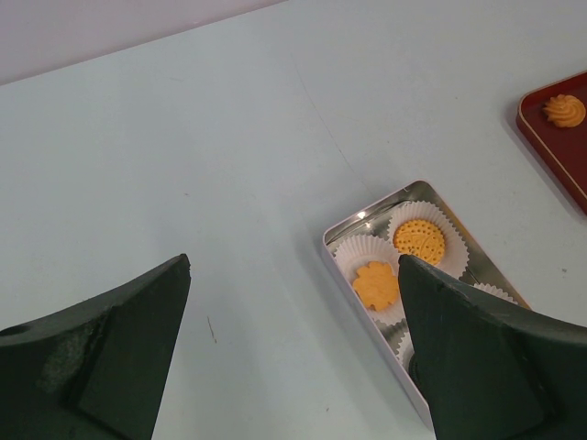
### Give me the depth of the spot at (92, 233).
about 37 centimeters

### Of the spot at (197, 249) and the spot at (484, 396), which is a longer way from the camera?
the spot at (197, 249)

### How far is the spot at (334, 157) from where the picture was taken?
about 39 centimeters

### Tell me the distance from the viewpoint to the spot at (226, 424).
about 30 centimeters

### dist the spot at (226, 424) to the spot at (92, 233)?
about 23 centimeters

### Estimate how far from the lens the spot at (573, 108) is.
about 38 centimeters

